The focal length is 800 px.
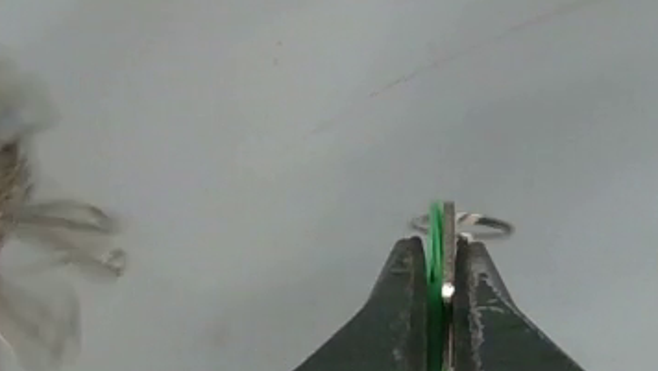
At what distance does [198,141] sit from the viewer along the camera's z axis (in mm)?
543

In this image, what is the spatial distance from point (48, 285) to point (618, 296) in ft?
1.473

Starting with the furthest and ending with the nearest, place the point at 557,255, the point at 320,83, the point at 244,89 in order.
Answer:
the point at 244,89 > the point at 320,83 > the point at 557,255

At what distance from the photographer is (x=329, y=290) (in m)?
0.458

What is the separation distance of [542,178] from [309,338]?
0.170 m

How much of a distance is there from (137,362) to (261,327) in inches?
4.70

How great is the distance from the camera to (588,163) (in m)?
0.360

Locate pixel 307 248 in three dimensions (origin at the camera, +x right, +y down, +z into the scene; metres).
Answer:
(-0.011, 0.036, 0.471)

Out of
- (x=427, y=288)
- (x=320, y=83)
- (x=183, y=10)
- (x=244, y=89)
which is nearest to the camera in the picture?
(x=427, y=288)

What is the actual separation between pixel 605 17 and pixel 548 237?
0.108 metres

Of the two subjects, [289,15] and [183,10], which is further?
[183,10]

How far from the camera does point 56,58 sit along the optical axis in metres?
0.665

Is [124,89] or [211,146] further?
[124,89]

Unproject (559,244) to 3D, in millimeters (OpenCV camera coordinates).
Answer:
(109, 28, 367)

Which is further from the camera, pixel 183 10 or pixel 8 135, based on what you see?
pixel 8 135

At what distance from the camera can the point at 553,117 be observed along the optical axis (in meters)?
0.374

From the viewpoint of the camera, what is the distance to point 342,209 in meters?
0.456

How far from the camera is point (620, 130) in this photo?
350mm

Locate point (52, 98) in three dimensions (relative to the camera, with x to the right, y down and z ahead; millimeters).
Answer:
(-213, -69, 662)

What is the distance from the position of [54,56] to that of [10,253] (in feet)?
0.530

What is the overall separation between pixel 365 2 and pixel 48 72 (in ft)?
1.047

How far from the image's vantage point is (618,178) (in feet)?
1.147

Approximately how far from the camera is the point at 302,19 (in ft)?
1.607
